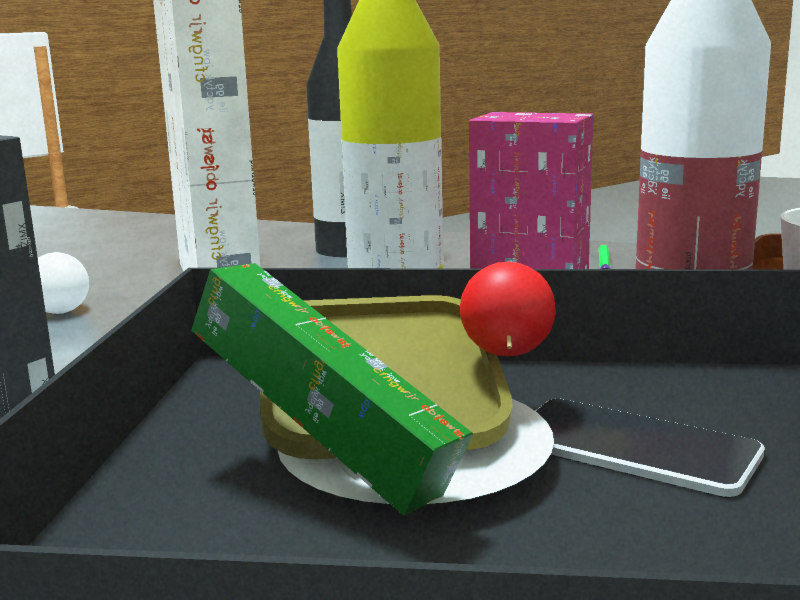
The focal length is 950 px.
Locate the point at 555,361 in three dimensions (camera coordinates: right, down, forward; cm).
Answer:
(11.9, 4.7, 72.7)

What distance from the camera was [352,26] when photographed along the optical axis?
2.610ft

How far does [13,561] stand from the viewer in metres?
0.36

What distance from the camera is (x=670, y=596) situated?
33.0 cm

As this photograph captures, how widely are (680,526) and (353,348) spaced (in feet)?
0.64

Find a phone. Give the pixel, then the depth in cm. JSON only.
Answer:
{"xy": [652, 448], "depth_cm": 56.4}

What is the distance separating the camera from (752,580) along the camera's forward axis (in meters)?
0.33

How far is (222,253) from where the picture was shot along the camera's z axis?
85.9cm

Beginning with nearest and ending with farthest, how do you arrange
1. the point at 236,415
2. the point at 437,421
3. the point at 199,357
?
1. the point at 437,421
2. the point at 236,415
3. the point at 199,357

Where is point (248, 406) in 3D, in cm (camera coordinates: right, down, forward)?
(-10.5, 7.4, 66.2)

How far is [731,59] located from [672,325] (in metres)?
0.19

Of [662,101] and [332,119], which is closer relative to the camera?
[662,101]

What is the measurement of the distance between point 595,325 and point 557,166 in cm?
19.1

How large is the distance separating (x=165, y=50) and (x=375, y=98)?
0.24m

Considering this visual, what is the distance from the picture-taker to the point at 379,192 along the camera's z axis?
813 millimetres

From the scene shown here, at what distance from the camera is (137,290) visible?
0.96 metres

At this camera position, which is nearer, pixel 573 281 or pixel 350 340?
pixel 350 340

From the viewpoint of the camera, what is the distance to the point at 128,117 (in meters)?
3.21
